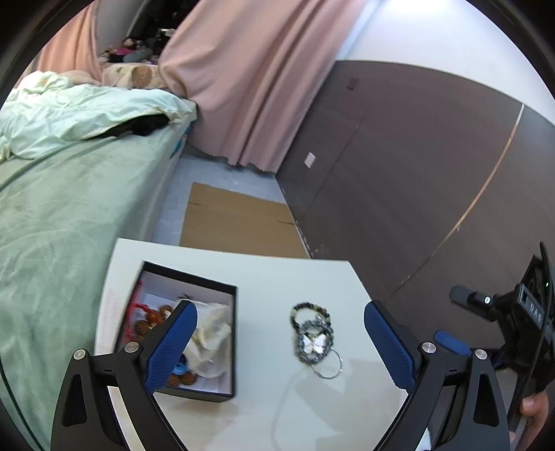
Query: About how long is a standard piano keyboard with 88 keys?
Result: It is about 1.2 metres long, or roughly 4 feet.
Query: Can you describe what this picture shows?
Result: A black gripper reaches over a white tabletop holding a dark open box and a small group of beaded items, with a green-covered bed and pink curtains nearby.
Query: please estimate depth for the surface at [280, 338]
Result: 10.0 in.
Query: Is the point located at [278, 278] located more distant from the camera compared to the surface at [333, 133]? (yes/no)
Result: No.
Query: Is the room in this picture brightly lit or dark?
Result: Brightly lit
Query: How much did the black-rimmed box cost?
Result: The photo doesn't show what the box cost, so I can't tell.
